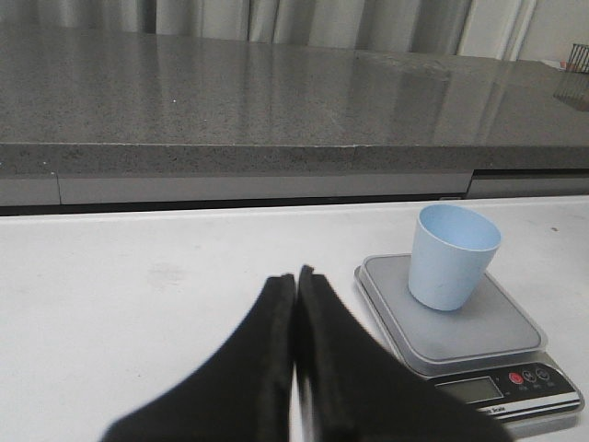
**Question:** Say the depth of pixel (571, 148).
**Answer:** Approximately 72.0 centimetres

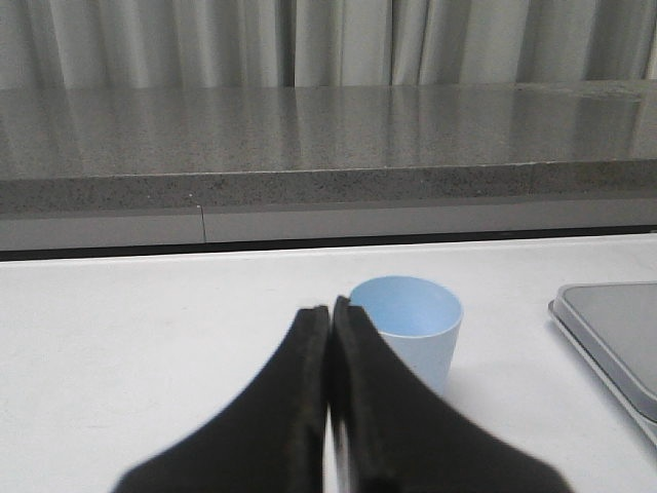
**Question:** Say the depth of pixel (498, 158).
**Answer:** Approximately 58.8 centimetres

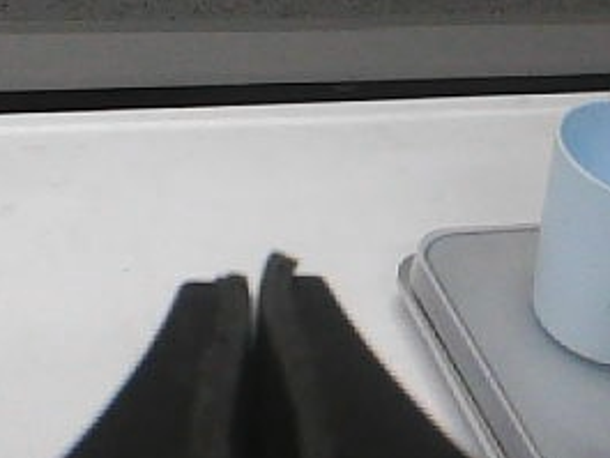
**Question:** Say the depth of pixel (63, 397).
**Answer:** Approximately 44.8 centimetres

